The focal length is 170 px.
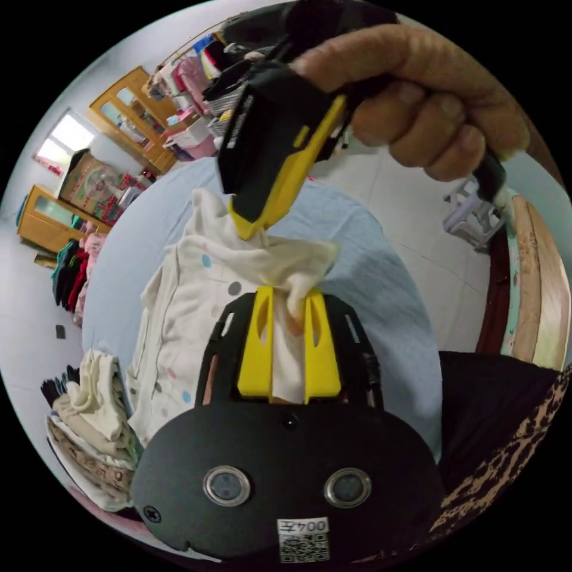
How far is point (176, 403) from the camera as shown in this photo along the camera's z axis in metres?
0.233

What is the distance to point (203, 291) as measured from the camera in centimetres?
25.8

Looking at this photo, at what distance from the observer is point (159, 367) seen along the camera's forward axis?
0.836 ft

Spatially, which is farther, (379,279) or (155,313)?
(155,313)

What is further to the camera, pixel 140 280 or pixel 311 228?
pixel 140 280

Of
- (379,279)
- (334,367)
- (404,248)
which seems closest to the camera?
(334,367)

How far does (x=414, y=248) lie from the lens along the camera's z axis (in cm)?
101.9

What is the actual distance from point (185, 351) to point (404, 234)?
1.446 m

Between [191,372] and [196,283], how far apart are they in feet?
0.498

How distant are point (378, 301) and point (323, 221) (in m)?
0.149

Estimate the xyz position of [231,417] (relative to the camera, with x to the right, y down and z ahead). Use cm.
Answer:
(-1.9, 4.2, 4.5)

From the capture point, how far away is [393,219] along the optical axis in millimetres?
1096

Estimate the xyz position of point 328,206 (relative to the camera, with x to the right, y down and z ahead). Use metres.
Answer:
(0.069, -0.147, 0.263)

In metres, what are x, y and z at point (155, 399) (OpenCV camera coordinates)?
(-0.281, 0.228, 0.244)

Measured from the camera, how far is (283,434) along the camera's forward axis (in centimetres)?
4.2

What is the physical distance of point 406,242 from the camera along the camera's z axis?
3.418ft

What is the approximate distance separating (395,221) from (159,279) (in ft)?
4.807

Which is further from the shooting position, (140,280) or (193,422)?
(140,280)

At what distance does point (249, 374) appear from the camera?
0.066 metres

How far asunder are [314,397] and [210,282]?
0.246 m

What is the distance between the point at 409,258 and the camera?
1012 millimetres

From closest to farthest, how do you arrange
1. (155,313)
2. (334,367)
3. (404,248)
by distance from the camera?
(334,367) < (155,313) < (404,248)

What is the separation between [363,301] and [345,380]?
6.76 inches
